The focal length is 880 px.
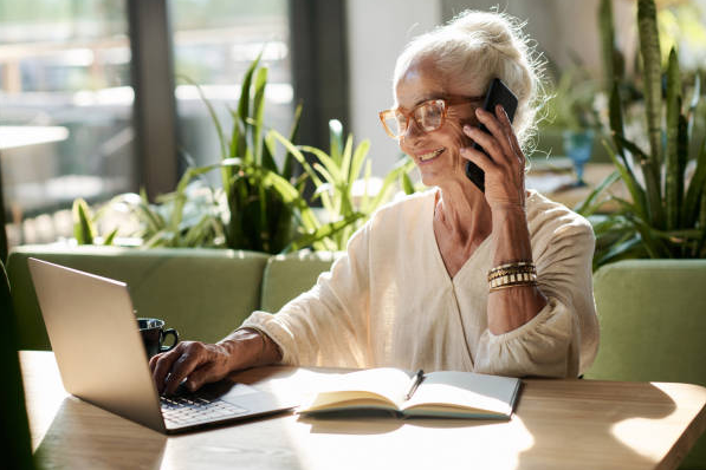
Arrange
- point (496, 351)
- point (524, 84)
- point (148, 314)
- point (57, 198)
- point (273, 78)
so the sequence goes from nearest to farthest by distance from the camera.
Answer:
point (496, 351)
point (524, 84)
point (148, 314)
point (57, 198)
point (273, 78)

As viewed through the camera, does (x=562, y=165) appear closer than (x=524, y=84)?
No

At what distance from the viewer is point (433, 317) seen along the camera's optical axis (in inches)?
72.3

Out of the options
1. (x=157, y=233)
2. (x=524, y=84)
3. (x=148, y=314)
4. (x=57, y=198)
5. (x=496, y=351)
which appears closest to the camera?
(x=496, y=351)

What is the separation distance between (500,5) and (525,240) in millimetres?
5552

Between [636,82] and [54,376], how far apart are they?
667 centimetres

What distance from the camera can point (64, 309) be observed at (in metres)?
1.33

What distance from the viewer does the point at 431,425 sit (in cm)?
123

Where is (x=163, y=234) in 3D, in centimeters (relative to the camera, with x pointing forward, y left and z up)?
(292, 63, 0)

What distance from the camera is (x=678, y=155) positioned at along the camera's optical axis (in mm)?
2448

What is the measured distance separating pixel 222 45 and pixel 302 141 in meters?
0.88

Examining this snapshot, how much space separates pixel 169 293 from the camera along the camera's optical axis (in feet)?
8.33

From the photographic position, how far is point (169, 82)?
450 cm

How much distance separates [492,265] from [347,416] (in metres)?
0.48

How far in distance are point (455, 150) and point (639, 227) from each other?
841mm

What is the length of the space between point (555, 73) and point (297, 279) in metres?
6.23

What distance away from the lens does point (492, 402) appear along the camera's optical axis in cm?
128

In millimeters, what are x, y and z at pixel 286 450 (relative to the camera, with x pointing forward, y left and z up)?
(1175, 88, -288)

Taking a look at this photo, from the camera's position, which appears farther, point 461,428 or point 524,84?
point 524,84

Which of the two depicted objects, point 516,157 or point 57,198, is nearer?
point 516,157

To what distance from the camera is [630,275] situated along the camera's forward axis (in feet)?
7.00

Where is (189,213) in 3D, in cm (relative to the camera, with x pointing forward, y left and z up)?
(306, 57, 8)

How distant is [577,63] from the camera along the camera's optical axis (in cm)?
659
